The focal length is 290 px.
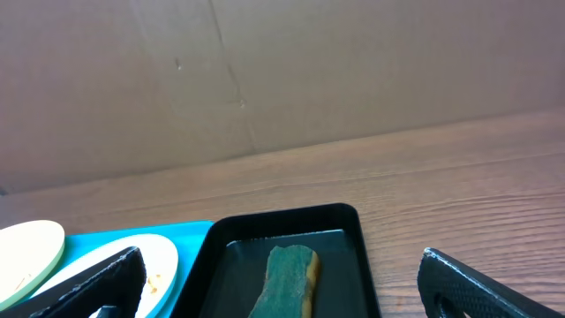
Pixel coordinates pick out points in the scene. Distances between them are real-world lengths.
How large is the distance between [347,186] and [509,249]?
0.711ft

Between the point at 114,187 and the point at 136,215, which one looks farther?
the point at 114,187

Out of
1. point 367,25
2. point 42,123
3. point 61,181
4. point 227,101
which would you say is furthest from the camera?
point 61,181

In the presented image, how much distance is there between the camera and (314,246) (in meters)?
0.348

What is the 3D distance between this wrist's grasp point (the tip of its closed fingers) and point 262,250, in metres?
0.278

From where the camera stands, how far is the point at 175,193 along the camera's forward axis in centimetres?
57.1

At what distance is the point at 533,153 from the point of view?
42.9 cm

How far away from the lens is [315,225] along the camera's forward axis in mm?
365

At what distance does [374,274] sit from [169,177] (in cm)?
50.5

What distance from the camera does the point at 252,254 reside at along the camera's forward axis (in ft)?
1.174

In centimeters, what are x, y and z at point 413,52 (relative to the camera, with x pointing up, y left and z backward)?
(19.4, -24.7, -52.5)

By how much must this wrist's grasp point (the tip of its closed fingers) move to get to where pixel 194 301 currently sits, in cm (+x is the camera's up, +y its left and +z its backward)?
(-11.5, 8.9, -20.2)

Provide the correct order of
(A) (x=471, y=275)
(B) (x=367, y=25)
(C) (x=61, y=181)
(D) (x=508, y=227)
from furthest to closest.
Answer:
(C) (x=61, y=181), (B) (x=367, y=25), (D) (x=508, y=227), (A) (x=471, y=275)

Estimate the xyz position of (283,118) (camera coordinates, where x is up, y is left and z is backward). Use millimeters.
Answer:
(83, -8, -610)

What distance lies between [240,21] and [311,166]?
0.983 feet

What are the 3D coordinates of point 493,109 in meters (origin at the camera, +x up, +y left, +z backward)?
(0.096, -0.423, -0.561)

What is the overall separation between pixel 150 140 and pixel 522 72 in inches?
30.37

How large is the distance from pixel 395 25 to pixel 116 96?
58.4 centimetres

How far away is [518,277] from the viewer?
26.1cm

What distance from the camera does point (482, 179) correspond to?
1.312ft

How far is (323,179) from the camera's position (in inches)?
19.46

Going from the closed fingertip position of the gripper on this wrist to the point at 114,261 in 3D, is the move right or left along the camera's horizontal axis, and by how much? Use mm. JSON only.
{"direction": "left", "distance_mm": 46}

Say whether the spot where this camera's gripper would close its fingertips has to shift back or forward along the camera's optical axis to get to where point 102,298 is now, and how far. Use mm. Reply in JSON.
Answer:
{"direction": "back", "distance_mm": 21}

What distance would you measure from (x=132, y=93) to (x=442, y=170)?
0.615m

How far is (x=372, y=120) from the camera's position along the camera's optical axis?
23.36 inches

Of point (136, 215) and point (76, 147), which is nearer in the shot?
point (136, 215)

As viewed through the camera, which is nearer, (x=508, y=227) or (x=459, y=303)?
(x=459, y=303)
